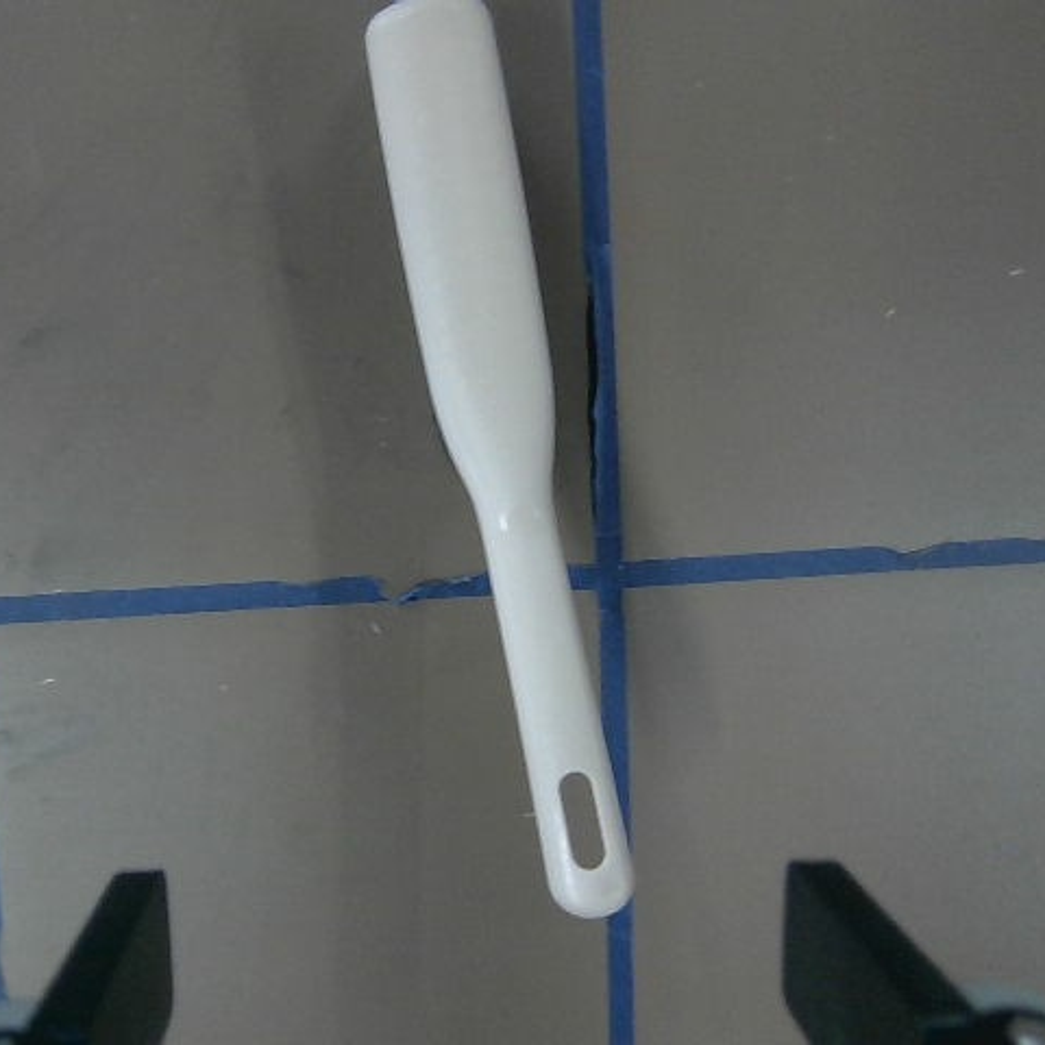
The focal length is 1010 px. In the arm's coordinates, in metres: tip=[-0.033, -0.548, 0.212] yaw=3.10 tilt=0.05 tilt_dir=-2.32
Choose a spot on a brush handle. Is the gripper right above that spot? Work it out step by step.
Brush handle: at (432, 53)
Going straight down, the gripper lands at: (412, 650)
Error right in the picture ~ 0.005 m
Error up in the picture ~ 0.188 m
Picture right, in the arm's axes = (cos(yaw), sin(yaw)) = (cos(3.10), sin(3.10)) = (-0.999, 0.042)
Picture up, in the arm's axes = (-sin(yaw), cos(yaw)) = (-0.042, -0.999)
Move = error right * picture right + error up * picture up = 0.005 * (-0.999, 0.042) + 0.188 * (-0.042, -0.999) = (-0.013, -0.188) m
Goal = tip + move = (-0.033, -0.548) + (-0.013, -0.188) = (-0.046, -0.736) m
Length of the move = sqrt((-0.013)**2 + (-0.188)**2) = 0.188 m
Lined up (within 0.02 m)? 0.188 >= 0.02, so no
